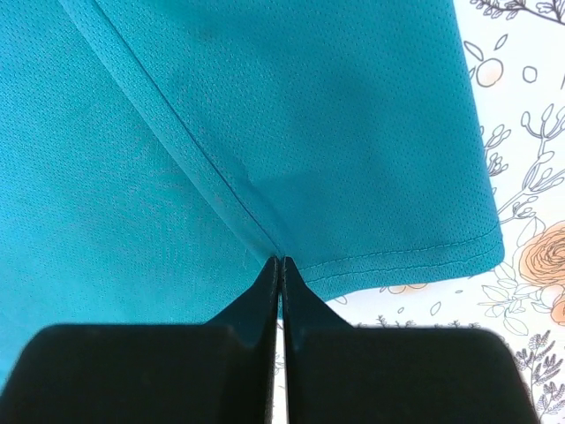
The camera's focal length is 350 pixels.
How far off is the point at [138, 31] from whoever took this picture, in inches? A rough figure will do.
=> about 5 in
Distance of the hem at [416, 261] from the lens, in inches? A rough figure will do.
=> about 6 in
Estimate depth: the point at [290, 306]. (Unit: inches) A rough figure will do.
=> about 3 in
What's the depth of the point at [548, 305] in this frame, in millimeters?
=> about 174 mm
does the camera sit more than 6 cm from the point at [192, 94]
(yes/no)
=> yes
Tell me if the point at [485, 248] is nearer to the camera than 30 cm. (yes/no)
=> yes
